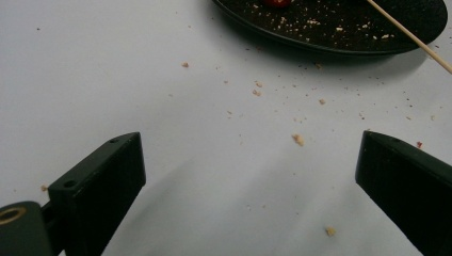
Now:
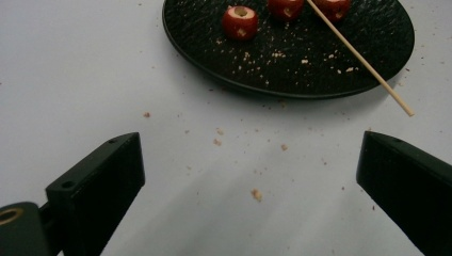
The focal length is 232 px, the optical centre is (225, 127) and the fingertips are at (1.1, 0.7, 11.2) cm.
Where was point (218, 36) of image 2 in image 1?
[254, 2]
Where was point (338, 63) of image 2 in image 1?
[372, 32]
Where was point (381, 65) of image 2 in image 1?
[416, 34]
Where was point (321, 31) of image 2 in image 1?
[352, 7]
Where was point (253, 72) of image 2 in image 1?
[291, 31]
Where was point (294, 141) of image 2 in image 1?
[332, 97]
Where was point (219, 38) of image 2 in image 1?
[255, 4]
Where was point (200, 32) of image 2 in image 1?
out of view
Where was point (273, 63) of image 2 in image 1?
[309, 28]
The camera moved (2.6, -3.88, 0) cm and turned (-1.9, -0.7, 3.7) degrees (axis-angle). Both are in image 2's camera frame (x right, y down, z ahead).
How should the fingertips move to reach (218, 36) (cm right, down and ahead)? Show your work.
Match in image 1: (254, 2)
Lens distortion: small
With the camera's turn undone = (254, 2) rotated by (1.9, 0.7, -3.7) degrees = (249, -10)
Disparity in y = -10 - 36 = -46 px
Pixels from centre = -10 - 127 = -137 px
Depth = (focal length · move down - pixels from centre · move ahead) / disparity = (232 · (-3.88) - (-137) · 0) / (-46) = (-900.16 - 0) / (-46) = -900.16 / (-46) = 19.6 cm
Right of the camera = (x - centre x) · depth / focal length = (218 - 225) · 19.6 / 232 = -0.6 cm
Down from the camera = (y - centre y) · depth / focal length = (36 - 127) · 19.6 / 232 = -7.7 cm
Offset = (right, down, depth) - fingertips = (-0.6, -7.7, 19.6) - (1.1, 0.7, 11.2) = (-1.7, -8.4, 8.4) cm
Between the fingers? no
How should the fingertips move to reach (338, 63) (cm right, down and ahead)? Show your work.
Match in image 1: (372, 32)
Lens distortion: small
With the camera's turn undone = (372, 32) rotated by (1.9, 0.7, -3.7) degrees = (371, 12)
Disparity in y = 12 - 63 = -51 px
Pixels from centre = 12 - 127 = -115 px
Depth = (focal length · move down - pixels from centre · move ahead) / disparity = (232 · (-3.88) - (-115) · 0) / (-51) = (-900.16 - 0) / (-51) = -900.16 / (-51) = 17.7 cm
Right of the camera = (x - centre x) · depth / focal length = (338 - 225) · 17.7 / 232 = 8.6 cm
Down from the camera = (y - centre y) · depth / focal length = (63 - 127) · 17.7 / 232 = -4.9 cm
Offset = (right, down, depth) - fingertips = (8.6, -4.9, 17.7) - (1.1, 0.7, 11.2) = (7.5, -5.6, 6.5) cm
Between the fingers? no
